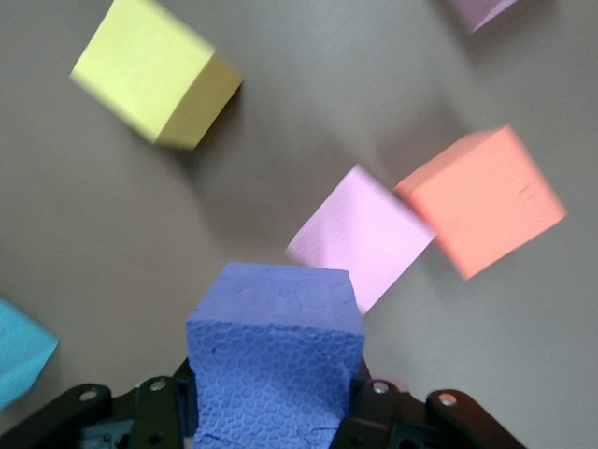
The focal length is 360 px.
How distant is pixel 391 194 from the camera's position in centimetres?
26.1

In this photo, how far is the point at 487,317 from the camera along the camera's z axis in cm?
26.8

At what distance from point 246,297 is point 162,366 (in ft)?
0.690

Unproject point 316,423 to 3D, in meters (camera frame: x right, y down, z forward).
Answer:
(0.005, 0.066, 0.122)

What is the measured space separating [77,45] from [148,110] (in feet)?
0.391

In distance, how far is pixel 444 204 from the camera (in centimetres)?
19.7

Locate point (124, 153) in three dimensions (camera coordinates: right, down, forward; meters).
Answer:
(-0.135, -0.057, 0.275)

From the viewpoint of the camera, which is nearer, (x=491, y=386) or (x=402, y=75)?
(x=402, y=75)

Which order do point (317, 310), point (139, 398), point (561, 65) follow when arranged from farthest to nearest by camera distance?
point (561, 65) → point (317, 310) → point (139, 398)

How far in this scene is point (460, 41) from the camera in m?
0.240

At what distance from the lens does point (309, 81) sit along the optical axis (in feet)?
0.832

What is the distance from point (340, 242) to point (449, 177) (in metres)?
0.069

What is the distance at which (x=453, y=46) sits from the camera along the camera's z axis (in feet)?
0.792

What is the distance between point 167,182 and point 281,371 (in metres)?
0.201

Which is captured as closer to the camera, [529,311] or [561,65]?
[561,65]

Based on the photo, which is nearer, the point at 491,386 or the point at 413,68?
the point at 413,68

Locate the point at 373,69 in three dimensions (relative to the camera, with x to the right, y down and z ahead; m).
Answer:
(0.049, -0.109, 0.248)

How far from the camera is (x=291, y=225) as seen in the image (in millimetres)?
271

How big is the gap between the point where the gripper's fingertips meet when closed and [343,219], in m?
0.084

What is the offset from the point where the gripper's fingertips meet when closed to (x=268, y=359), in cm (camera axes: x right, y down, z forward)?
(-0.1, -2.0, -4.7)

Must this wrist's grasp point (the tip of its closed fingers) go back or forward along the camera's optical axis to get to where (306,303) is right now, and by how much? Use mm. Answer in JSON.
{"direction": "back", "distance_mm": 31}

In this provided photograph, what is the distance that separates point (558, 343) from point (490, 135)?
0.176 meters

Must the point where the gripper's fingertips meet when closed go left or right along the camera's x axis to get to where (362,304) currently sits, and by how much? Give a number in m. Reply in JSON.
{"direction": "right", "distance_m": 0.045}

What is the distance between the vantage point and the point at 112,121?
0.891ft

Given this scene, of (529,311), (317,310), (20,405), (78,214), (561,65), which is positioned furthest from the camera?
(20,405)

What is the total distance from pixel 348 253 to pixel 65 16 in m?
0.268

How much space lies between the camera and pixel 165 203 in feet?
0.911
